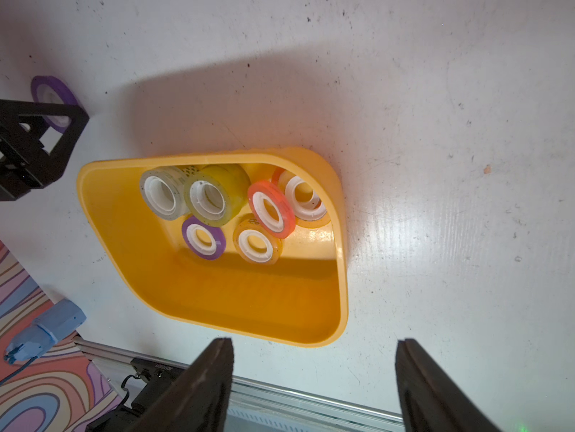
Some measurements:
quick check: the yellow box at (284, 302) left or right of the tool tip
A: right B: left
B
How should I move, left or right, to get my gripper in line with the purple tape roll at (207, 251)?
A: left B: right
A
How far does the purple tape roll at (207, 251) lie from the point of view of this shot?
A: 121.7 centimeters B: 29.0 centimeters C: 59.4 centimeters D: 249.3 centimeters
B
